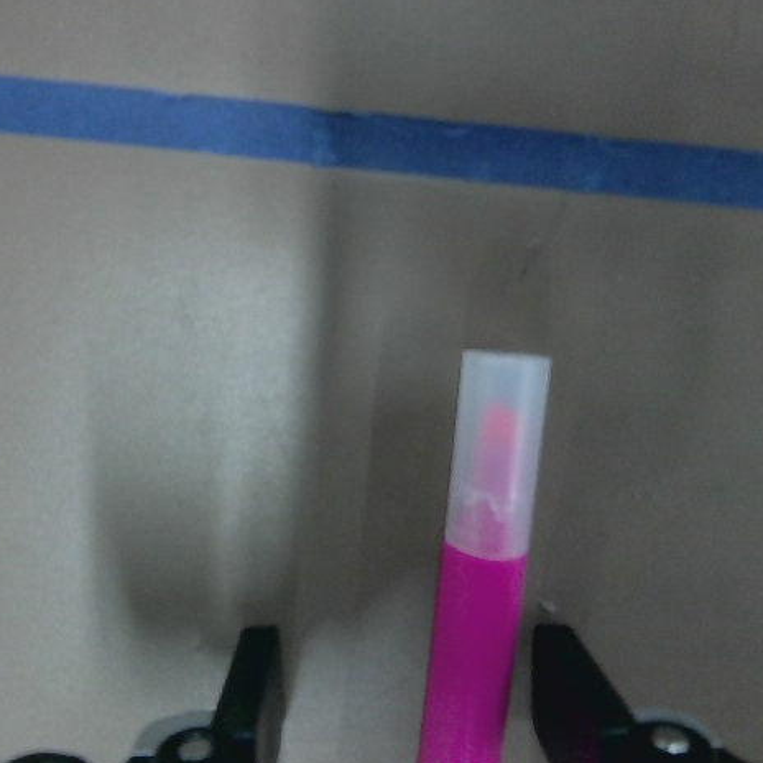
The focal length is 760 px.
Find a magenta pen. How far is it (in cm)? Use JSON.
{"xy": [500, 415], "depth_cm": 13.4}
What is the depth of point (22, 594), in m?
0.15
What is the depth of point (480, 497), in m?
0.13
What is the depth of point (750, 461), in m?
0.14
